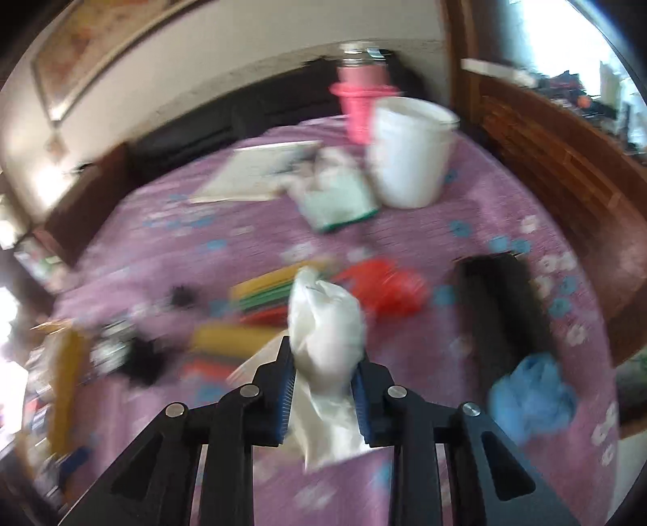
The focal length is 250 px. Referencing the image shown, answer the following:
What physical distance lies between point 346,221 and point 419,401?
208mm

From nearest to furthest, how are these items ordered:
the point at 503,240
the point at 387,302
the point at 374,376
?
the point at 374,376, the point at 387,302, the point at 503,240

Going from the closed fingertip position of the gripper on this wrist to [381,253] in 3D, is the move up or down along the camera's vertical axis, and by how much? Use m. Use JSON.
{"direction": "up", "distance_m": 0.060}

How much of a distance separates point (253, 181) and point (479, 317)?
36.5 cm

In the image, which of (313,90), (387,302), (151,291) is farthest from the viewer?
(313,90)

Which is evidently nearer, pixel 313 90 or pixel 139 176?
pixel 313 90

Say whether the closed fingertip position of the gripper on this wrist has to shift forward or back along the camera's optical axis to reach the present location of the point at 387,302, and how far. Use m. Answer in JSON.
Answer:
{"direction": "forward", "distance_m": 0.037}

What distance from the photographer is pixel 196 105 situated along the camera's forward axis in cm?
118.4

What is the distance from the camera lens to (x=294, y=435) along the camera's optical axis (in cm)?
11.5

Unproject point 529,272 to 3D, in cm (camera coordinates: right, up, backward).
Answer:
(19.0, 0.6, -16.6)

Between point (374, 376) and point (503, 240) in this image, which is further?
point (503, 240)

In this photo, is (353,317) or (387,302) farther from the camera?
(387,302)

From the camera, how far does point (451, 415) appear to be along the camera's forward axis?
6.5 cm

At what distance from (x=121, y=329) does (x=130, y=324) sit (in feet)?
0.331

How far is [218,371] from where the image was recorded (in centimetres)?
17.5

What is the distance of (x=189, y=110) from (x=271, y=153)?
141.1cm

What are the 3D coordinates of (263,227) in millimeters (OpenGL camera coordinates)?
(-69, 64, -294)

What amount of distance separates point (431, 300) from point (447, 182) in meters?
0.171

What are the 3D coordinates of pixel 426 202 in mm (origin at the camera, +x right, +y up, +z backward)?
(118, 85, -247)

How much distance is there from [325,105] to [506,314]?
1332mm

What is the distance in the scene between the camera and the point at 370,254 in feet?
0.742

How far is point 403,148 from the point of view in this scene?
200 millimetres

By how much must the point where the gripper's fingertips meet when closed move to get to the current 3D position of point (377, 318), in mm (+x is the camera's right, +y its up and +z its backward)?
(45, 6, -61)

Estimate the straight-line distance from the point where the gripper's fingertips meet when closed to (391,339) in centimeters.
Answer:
7.2

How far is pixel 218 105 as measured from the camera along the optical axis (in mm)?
1082

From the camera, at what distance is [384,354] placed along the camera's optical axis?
0.172m

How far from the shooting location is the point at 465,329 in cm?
16.6
